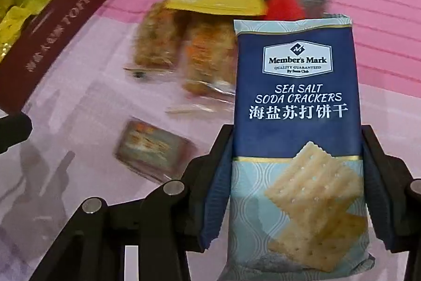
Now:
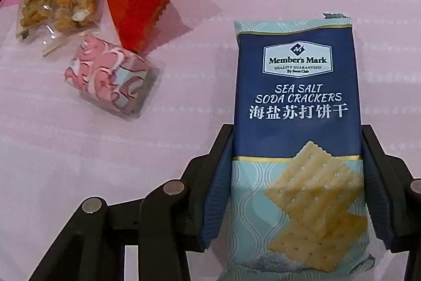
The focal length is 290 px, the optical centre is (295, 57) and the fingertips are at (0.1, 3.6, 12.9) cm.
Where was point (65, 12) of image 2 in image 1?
[201, 74]
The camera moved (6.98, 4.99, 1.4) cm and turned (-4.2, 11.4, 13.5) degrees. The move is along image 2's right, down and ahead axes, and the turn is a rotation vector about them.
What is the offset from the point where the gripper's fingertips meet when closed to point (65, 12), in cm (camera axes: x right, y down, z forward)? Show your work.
Match in image 1: (201, 74)
Lens distortion: too large to triangulate
Depth ~ 15.9 cm
Right of the camera ~ -16.7 cm
Down from the camera ~ -3.3 cm
Offset = (right, down, depth) - fingertips = (-16.7, -3.3, 15.9) - (0.1, 3.6, 12.9) = (-16.8, -6.9, 3.0) cm
If I closed now, would that point be between the fingertips? no
